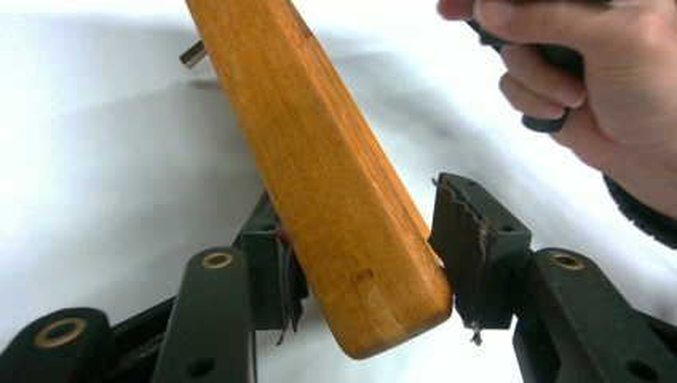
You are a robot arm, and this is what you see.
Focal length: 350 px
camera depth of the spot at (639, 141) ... 17 cm
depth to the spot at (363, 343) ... 7 cm
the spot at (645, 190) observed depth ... 20 cm
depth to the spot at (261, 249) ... 8 cm
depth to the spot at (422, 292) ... 7 cm
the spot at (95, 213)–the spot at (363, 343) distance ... 11 cm
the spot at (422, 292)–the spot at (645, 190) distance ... 20 cm
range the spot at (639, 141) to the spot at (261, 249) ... 20 cm
